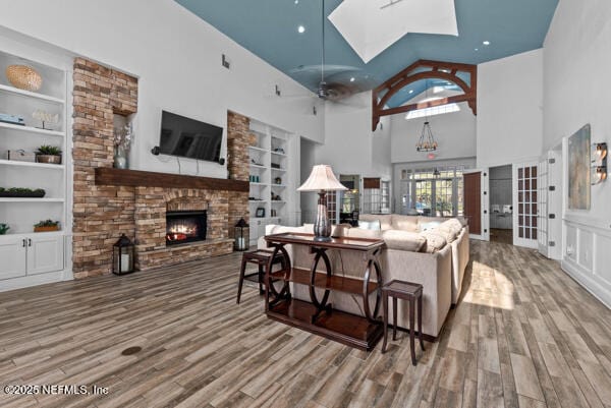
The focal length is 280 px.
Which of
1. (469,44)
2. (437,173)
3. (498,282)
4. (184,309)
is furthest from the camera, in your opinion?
(437,173)

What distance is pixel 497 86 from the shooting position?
7328 millimetres

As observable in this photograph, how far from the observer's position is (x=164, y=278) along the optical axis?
400 cm

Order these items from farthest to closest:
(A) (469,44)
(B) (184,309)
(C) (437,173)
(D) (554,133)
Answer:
(C) (437,173) > (A) (469,44) > (D) (554,133) > (B) (184,309)

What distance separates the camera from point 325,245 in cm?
237

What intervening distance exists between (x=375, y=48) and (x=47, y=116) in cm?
691

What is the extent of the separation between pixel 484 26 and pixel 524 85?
72.9 inches

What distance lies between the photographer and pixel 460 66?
802 centimetres

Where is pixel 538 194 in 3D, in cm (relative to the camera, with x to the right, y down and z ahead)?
(508, -20, 611)

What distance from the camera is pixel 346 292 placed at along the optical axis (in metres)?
2.24

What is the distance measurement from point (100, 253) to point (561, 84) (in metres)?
8.09

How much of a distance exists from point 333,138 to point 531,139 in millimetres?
5529

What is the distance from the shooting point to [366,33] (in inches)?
266

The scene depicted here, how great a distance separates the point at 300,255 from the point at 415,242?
122 cm

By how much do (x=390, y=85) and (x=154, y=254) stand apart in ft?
29.1

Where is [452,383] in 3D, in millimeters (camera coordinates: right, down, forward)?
(914, 1114, 1737)

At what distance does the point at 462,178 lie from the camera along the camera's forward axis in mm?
9539

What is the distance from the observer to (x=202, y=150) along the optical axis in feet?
17.9

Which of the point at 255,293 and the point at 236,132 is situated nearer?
the point at 255,293

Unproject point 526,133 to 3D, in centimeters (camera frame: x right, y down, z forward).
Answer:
(534, -169, 674)

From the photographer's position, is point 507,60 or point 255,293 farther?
point 507,60

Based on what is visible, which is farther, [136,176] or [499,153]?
[499,153]

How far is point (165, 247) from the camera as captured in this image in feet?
15.8
